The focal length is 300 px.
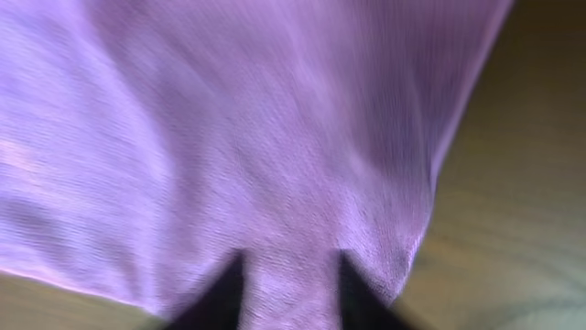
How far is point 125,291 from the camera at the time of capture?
0.176m

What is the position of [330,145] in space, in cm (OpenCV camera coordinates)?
(1.8, -0.8, 13.6)

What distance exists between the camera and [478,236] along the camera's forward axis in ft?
0.472

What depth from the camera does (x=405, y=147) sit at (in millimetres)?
132

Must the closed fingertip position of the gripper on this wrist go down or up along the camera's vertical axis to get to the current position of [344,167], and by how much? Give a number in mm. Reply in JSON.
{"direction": "up", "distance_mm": 33}

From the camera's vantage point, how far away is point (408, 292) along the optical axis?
0.159 m

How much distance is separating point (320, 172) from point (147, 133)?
84 mm

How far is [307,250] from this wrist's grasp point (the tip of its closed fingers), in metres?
0.061

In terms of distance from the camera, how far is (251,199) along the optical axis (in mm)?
147

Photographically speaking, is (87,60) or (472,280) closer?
(87,60)

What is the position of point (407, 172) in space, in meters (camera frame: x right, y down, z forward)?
(0.054, 0.004, 0.137)

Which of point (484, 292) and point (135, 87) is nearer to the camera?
point (135, 87)

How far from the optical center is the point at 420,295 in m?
0.159

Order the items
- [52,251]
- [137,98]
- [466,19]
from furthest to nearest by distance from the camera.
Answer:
[52,251] > [137,98] > [466,19]

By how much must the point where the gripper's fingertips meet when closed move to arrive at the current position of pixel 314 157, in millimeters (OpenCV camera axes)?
(11, -38, 43)

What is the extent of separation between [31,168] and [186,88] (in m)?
0.101

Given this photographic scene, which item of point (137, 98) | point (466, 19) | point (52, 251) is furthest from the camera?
point (52, 251)

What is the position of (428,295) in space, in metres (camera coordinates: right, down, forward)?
(0.074, 0.071, 0.158)

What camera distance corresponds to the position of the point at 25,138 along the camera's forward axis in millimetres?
150

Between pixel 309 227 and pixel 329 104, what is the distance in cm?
6.2

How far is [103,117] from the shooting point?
14.1 centimetres

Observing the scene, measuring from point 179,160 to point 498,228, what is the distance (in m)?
0.157

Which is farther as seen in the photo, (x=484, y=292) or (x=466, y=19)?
(x=484, y=292)

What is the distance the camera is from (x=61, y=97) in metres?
0.140

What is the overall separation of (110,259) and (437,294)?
0.600 feet

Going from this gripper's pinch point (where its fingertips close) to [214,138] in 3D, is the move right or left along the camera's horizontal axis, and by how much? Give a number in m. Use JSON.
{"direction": "left", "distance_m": 0.035}

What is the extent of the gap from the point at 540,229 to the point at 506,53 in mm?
85
